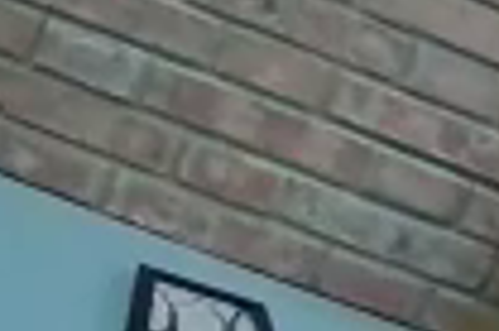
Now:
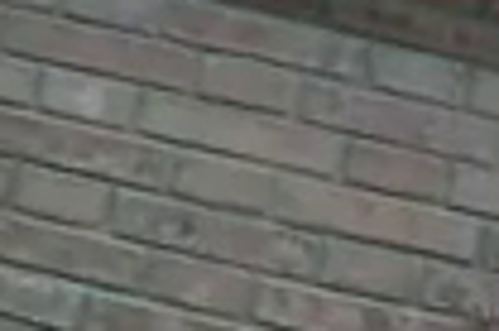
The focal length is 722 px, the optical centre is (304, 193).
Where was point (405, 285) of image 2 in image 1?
[490, 103]
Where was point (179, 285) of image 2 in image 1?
[252, 65]
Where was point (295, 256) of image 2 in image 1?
[380, 53]
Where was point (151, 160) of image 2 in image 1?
out of view
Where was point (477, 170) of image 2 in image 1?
out of view
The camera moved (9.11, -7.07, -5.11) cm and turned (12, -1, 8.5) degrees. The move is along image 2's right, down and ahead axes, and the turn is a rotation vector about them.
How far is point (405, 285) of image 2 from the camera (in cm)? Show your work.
Same point in image 1: (490, 103)
Lens distortion: small
Corrected for the turn = (490, 103) rotated by (-12, 1, -8.5) degrees = (498, 227)
Shift in x = 498 - 405 = 93 px
Pixels from centre = 498 - 304 = 194 px
Depth = (focal length * move right - pixels from centre * move ahead) / shift = (722 * 9.11 - 194 * (-5.11)) / 93 = (6577.42 - (-991.34)) / 93 = 7568.76 / 93 = 81.4 cm
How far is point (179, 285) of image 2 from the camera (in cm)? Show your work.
Same point in image 1: (252, 65)
Lens distortion: small
Corrected for the turn = (252, 65) rotated by (-12, 1, -8.5) degrees = (258, 225)
Shift in x = 258 - 179 = 79 px
Pixels from centre = 258 - 304 = -46 px
Depth = (focal length * move right - pixels from centre * move ahead) / shift = (722 * 9.11 - (-46) * (-5.11)) / 79 = (6577.42 - 235.06) / 79 = 6342.36 / 79 = 80.3 cm
